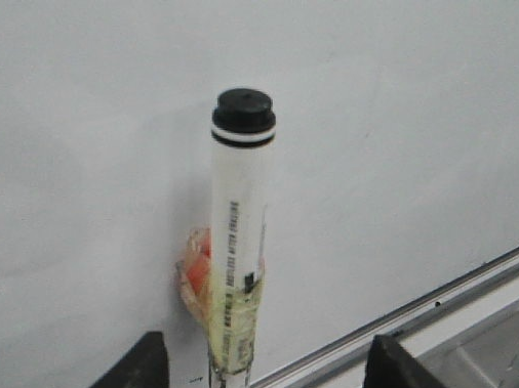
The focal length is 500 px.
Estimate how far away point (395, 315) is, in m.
0.270
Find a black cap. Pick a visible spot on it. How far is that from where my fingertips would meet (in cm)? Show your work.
Where the fingertips would meet: at (266, 368), depth ~ 11.6 cm
Black cap: at (243, 112), depth ~ 11.4 cm
Forward = object depth - fingertip depth = 11.4 - 11.6 = -0.2 cm
Right of the fingertips ~ -0.5 cm
Down from the fingertips ~ -5.9 cm
Total distance = sqrt(forward**2 + right**2 + down**2) = sqrt((-0.2)**2 + (-0.5)**2 + (-5.9)**2) = 5.9 cm
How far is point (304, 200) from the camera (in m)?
0.178
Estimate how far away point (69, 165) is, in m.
0.126
